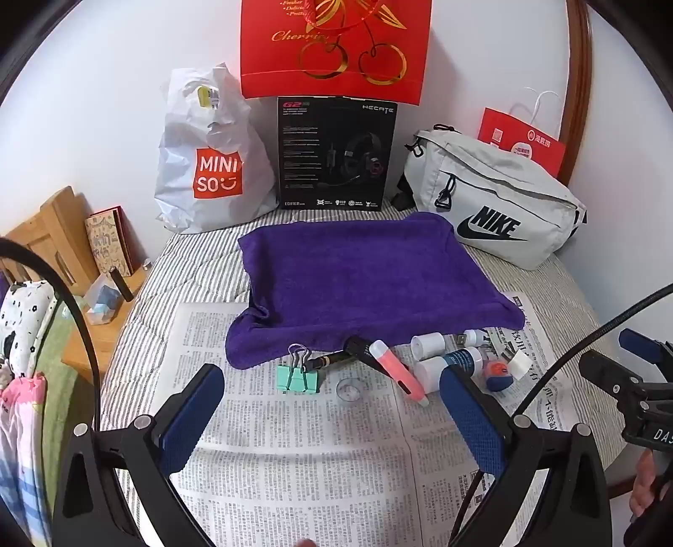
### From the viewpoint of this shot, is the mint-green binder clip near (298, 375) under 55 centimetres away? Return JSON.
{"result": true}

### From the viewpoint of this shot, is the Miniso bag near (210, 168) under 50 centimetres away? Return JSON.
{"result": true}

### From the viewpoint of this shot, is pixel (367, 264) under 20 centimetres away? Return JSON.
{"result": false}

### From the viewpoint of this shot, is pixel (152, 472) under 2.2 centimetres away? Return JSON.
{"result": false}

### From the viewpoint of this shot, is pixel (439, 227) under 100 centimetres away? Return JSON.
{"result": true}

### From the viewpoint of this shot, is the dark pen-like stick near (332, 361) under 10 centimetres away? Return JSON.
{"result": false}

